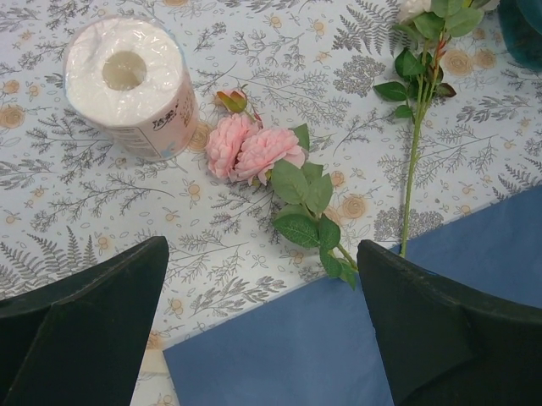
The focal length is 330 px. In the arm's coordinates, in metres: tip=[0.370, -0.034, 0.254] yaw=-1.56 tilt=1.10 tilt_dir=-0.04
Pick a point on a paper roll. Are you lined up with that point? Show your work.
Paper roll: at (127, 78)
Going straight down, the gripper lands at: (245, 267)
Gap right in the image ≈ -0.113 m
Gap up in the image ≈ 0.164 m
Image right, in the arm's axes = (cos(yaw), sin(yaw)) = (cos(-1.56), sin(-1.56)) = (0.011, -1.000)
Image up, in the arm's axes = (-sin(yaw), cos(yaw)) = (1.000, 0.011)
Move = gap right · image right + gap up · image up = -0.113 · (0.011, -1.000) + 0.164 · (1.000, 0.011) = (0.163, 0.115) m
Goal = tip + move = (0.370, -0.034) + (0.163, 0.115) = (0.533, 0.081) m
Length of the move = √(0.163² + 0.115²) = 0.199 m
Lined up (within 0.02 m)? 0.199 ≥ 0.02, so no
